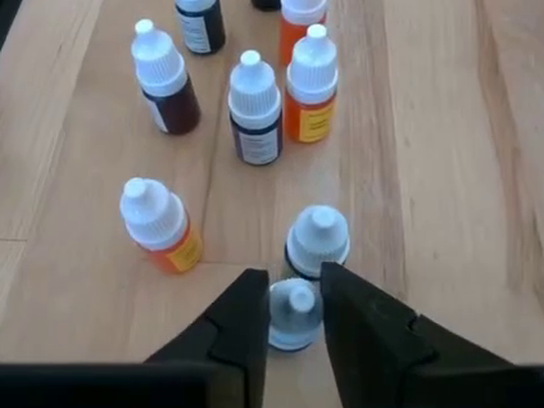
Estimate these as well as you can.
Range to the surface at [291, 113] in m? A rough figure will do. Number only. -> 0.15
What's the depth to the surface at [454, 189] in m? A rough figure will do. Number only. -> 0.16
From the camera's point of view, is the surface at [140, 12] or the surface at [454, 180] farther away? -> surface at [140, 12]
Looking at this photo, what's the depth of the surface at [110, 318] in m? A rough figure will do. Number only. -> 0.14
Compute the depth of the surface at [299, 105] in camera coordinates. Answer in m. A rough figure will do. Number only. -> 0.15
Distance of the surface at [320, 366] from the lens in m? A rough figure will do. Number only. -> 0.13
